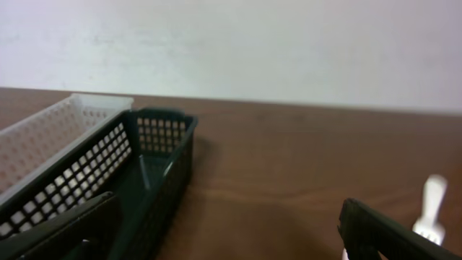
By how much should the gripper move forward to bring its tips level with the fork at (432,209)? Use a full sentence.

In the pointing direction, the distance still to close between the jaws and the fork at (432,209) is 6.7 inches.

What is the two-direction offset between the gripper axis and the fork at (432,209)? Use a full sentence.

To center the fork at (432,209) on the tool axis, the gripper moves 10.8 inches to the right and 6.3 inches down.

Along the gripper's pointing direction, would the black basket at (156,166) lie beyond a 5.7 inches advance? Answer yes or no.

Yes

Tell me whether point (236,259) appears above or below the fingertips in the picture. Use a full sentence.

Point (236,259) appears below the fingertips in the picture.

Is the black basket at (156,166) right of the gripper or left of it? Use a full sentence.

In this image, the black basket at (156,166) sits on the gripper's left.

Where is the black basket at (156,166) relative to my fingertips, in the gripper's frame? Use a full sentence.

In the gripper's own frame, the offset from the fingertips to the black basket at (156,166) is 4.7 inches to the left, 5.6 inches down and 9.8 inches forward.

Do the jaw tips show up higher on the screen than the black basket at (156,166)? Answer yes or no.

No.

